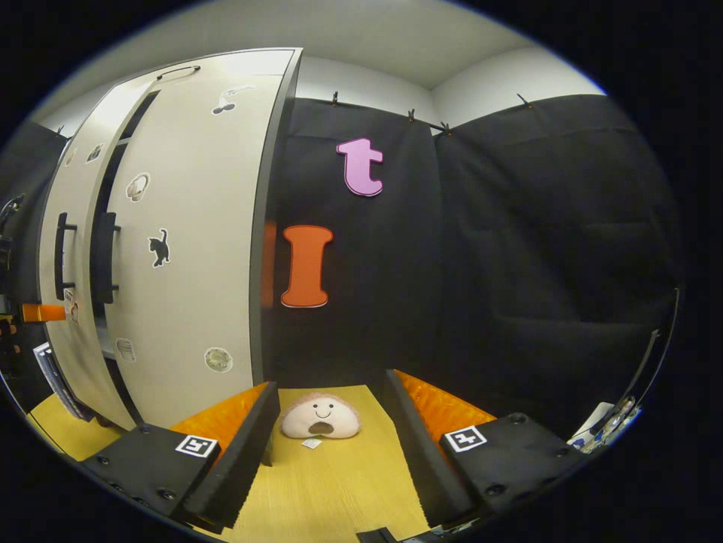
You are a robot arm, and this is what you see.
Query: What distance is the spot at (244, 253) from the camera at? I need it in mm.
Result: 294 mm.
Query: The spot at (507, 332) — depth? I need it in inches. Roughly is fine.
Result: 30 in.
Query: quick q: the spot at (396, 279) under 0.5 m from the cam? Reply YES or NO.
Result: NO.
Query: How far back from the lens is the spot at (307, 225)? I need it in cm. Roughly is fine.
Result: 86 cm.
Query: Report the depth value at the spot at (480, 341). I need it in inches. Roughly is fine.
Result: 34 in.
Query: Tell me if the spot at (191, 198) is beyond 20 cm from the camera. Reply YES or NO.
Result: YES.
